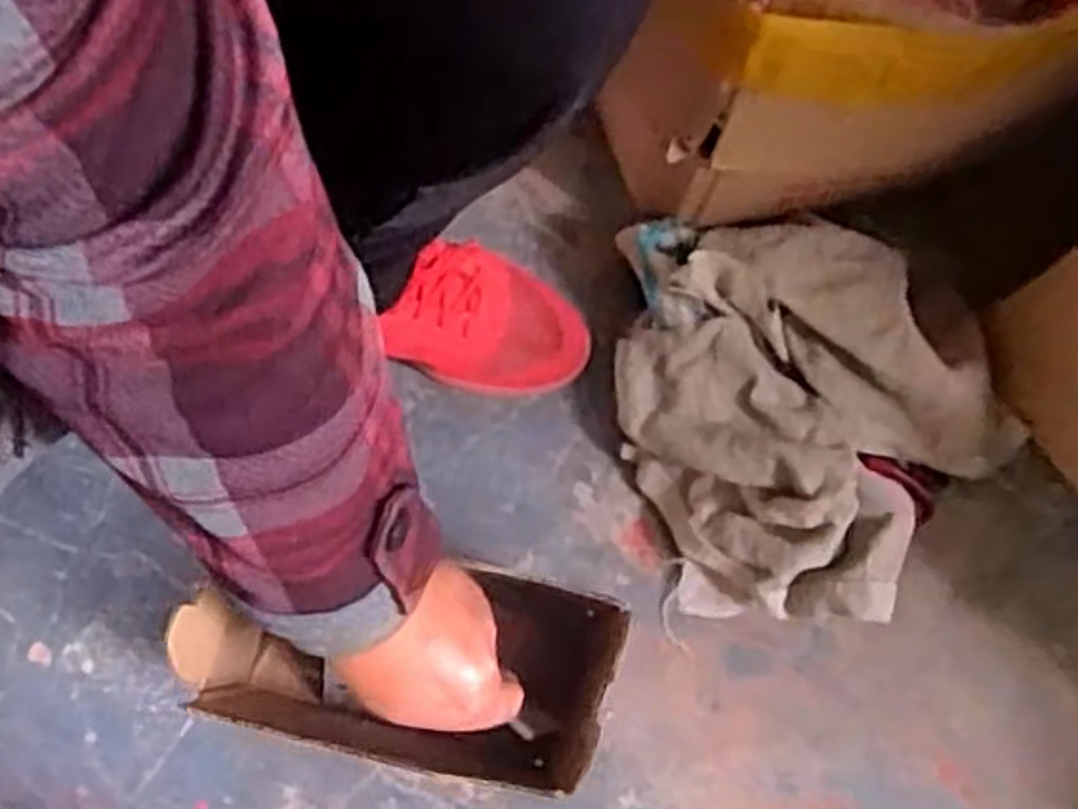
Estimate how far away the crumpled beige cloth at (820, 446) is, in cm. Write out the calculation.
Endpoints: (617, 425), (1024, 428)
Real size ≈ 25.1 cm
Apparent size = √((1024 - 617)² + (428 - 425)²) = 407 px
Focal length ≈ 1070 px
Distance from the camera = focal length · real size / apparent size = 1070 · 25.1 / 407 = 66.0 cm
